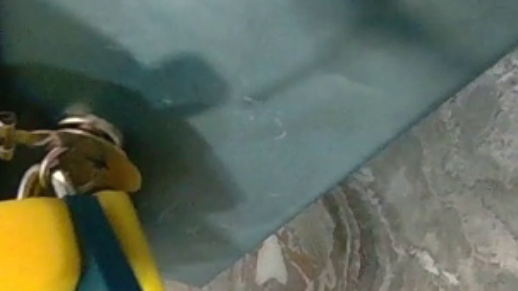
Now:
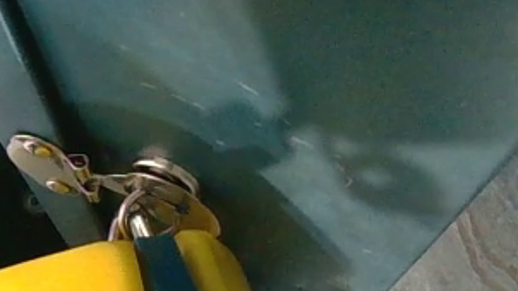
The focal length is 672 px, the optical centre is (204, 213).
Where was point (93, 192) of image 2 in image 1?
moved
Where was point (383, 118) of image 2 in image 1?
moved
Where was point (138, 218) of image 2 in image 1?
moved
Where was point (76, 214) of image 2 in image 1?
moved
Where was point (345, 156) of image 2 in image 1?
moved
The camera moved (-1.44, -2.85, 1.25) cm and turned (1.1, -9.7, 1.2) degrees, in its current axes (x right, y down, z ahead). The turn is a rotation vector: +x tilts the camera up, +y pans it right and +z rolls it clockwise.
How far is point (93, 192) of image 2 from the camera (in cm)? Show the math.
In image 1: it moved, so can't triangulate
Estimated depth ≈ 11.5 cm
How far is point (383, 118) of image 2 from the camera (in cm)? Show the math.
In image 1: it moved, so can't triangulate
Estimated depth ≈ 8.1 cm
